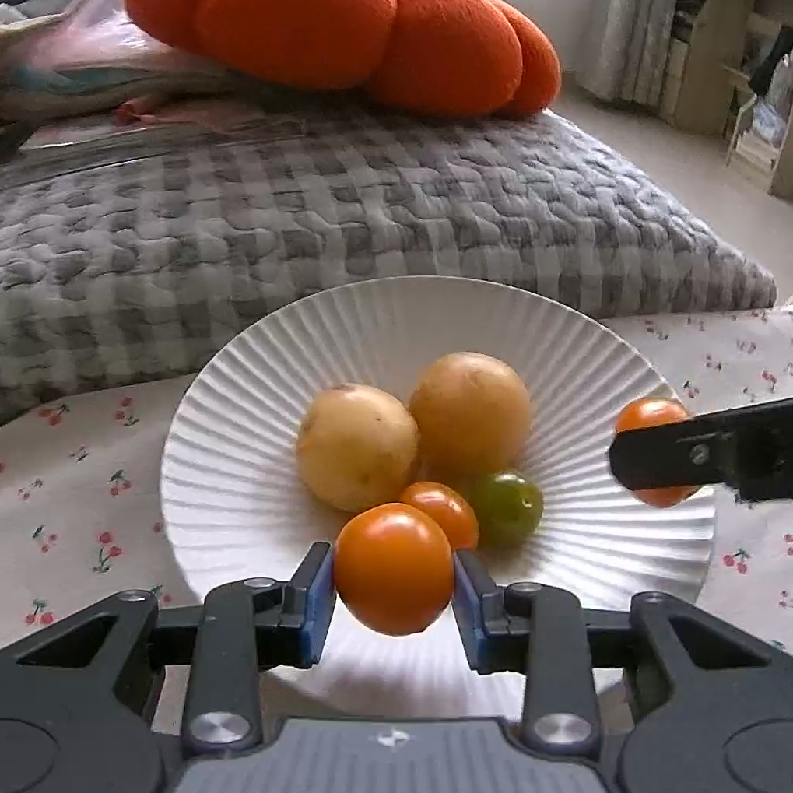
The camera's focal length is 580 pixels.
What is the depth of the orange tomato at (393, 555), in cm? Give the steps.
True size ≈ 3.4 cm
Edge pixels: (393, 503), (393, 635)
Size in the image = 635 - 503 = 132 px
Depth = focal length × true size / size in the image = 580 × 3.4 / 132 = 14.9 cm
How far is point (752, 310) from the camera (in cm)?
35.8
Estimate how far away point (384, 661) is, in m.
0.17
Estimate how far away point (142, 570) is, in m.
0.22
